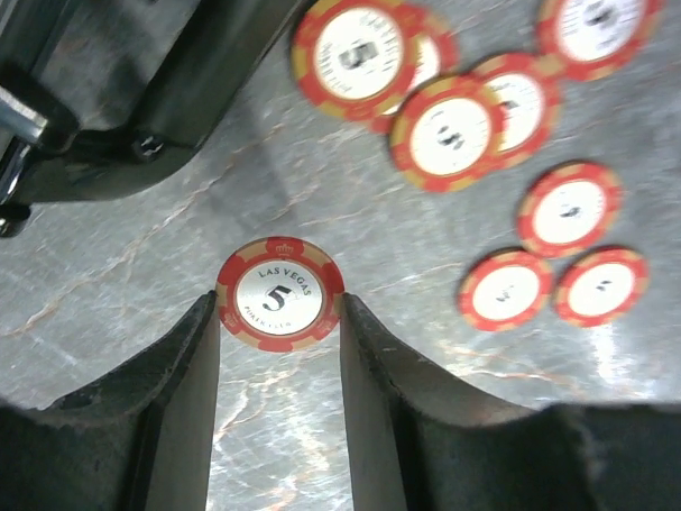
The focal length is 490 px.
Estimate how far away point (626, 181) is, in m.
0.185
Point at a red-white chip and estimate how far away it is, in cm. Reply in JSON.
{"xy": [603, 286], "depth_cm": 20.7}
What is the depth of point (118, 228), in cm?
17.4
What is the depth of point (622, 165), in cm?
18.2
